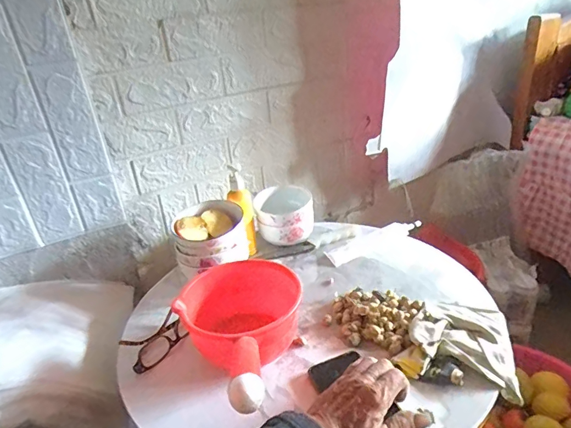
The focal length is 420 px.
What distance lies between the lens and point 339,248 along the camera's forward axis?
0.837 m

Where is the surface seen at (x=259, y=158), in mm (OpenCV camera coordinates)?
(-59, -125, 936)

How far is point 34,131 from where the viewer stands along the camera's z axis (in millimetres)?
713

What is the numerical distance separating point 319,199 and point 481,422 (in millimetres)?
667

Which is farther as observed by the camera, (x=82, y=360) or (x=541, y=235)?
(x=541, y=235)

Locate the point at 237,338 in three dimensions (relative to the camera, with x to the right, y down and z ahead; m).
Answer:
(-0.060, 0.155, 0.518)

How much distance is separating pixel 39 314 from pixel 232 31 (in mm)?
623

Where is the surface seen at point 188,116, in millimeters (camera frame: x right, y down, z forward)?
(-193, -195, 827)

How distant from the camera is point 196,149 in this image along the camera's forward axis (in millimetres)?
861

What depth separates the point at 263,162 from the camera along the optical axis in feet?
3.097

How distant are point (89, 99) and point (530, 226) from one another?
1.200 meters

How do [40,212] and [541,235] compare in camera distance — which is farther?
[541,235]

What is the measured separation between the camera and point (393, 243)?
2.736ft

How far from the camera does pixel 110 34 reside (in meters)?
0.732

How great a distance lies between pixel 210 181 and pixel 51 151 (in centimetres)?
30.4

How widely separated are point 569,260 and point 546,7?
749 mm

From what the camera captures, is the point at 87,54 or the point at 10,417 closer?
the point at 10,417

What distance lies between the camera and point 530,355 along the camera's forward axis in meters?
0.988

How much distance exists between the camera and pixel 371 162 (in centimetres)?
108.7

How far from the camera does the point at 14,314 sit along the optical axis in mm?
700

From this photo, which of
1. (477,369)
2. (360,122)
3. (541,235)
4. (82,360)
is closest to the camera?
(477,369)

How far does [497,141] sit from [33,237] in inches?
48.38

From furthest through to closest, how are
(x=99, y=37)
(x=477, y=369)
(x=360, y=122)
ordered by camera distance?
1. (x=360, y=122)
2. (x=99, y=37)
3. (x=477, y=369)
